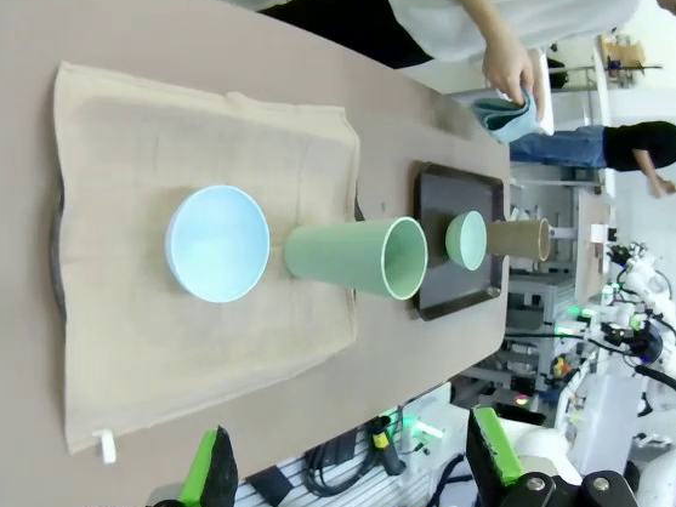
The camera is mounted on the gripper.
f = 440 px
- What distance is there between pixel (328, 188) and the beige mat seen at (145, 348)?
- 31.7 cm.
- what depth is the beige mat seen at (145, 348) at
- 41.3 cm.
- Range to pixel (225, 144)?
- 48.1 cm.
- Which has the larger depth value, pixel (181, 6) or pixel (66, 147)?
- Pixel (181, 6).
